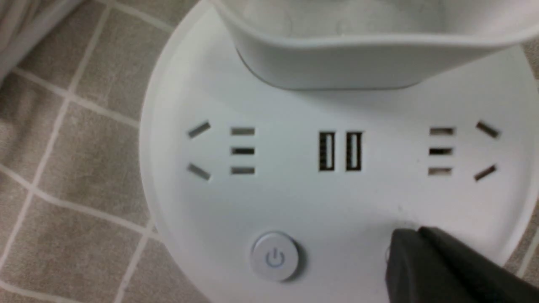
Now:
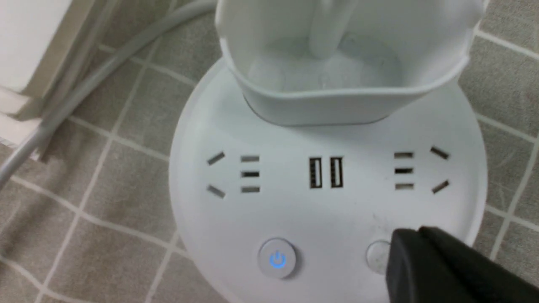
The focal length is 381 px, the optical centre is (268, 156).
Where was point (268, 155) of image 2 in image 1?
[266, 126]
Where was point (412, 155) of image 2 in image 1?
[452, 131]
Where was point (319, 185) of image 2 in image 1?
[330, 167]
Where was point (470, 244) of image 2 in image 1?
[514, 245]
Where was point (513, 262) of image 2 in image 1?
out of view
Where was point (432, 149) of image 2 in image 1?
[478, 124]
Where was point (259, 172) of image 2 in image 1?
[254, 149]
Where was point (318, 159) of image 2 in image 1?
[331, 133]
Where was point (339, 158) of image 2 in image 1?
[358, 133]
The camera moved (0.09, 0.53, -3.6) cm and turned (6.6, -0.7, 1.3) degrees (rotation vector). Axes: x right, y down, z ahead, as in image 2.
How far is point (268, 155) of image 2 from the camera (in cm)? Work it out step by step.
Same point in image 1: (266, 126)
Lens distortion: small
Corrected for the turn = (266, 126) rotated by (-6.6, 0.7, -1.3) degrees = (270, 170)
Parallax in y = 170 - 155 = 15 px
Pixels from centre = 170 - 156 = 14 px
Depth = (focal length · move down - pixels from centre · move ahead) / parallax = (381 · 0.53 - 14 · (-3.6)) / 15 = (201.93 - (-50.4)) / 15 = 252.33 / 15 = 16.8 cm
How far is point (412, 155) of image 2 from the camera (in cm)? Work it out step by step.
Same point in image 1: (452, 131)
Lens distortion: small
Corrected for the turn = (452, 131) rotated by (-6.6, 0.7, -1.3) degrees = (457, 171)
Parallax in x = 457 - 412 = 45 px
Pixels from centre = 457 - 268 = 189 px
Depth = (focal length · move right - pixels from centre · move ahead) / parallax = (381 · 0.09 - 189 · (-3.6)) / 45 = (34.29 - (-680.4)) / 45 = 714.69 / 45 = 15.9 cm
